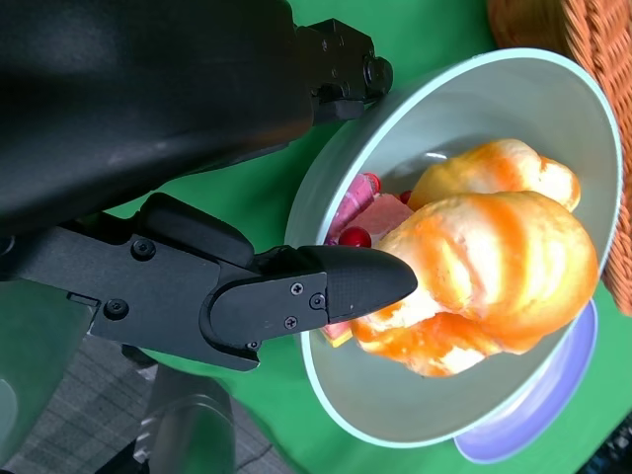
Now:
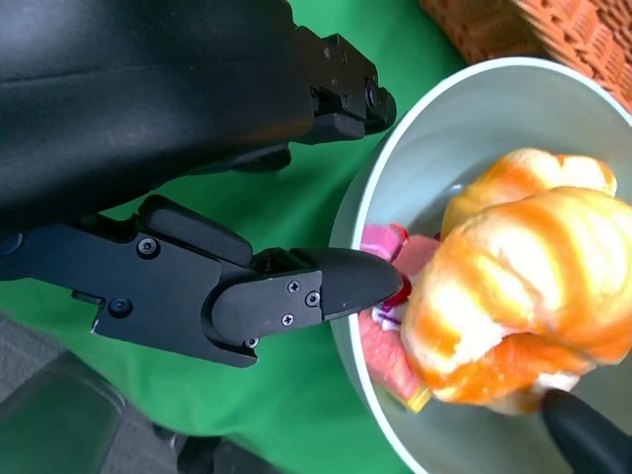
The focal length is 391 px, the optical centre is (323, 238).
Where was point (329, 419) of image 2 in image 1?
[290, 375]
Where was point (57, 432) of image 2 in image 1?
[38, 326]
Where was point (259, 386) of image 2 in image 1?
hidden
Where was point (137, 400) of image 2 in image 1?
hidden
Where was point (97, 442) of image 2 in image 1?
[71, 338]
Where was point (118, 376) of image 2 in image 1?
hidden
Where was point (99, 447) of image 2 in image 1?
[72, 343]
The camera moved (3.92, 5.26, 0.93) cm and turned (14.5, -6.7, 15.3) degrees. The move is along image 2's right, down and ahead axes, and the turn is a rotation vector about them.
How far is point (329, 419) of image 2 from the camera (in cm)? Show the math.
In image 1: (290, 375)
Lens distortion: small
Corrected for the turn = (290, 375) rotated by (-14.5, 6.7, -15.3) degrees = (391, 497)
Disparity in y = 497 − 419 = 78 px
Pixels from centre = 497 − 238 = 259 px
Depth = (focal length × move down − pixels from centre × move ahead) / disparity = (391 × 5.26 − 259 × 0.93) / 78 = (2056.66 − 240.87) / 78 = 1815.79 / 78 = 23.3 cm
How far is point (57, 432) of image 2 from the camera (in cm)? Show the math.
In image 1: (38, 326)
Lens distortion: small
Corrected for the turn = (38, 326) rotated by (-14.5, 6.7, -15.3) degrees = (121, 499)
Disparity in y = 499 − 432 = 67 px
Pixels from centre = 499 − 238 = 261 px
Depth = (focal length × move down − pixels from centre × move ahead) / disparity = (391 × 5.26 − 261 × 0.93) / 67 = (2056.66 − 242.73) / 67 = 1813.93 / 67 = 27.1 cm
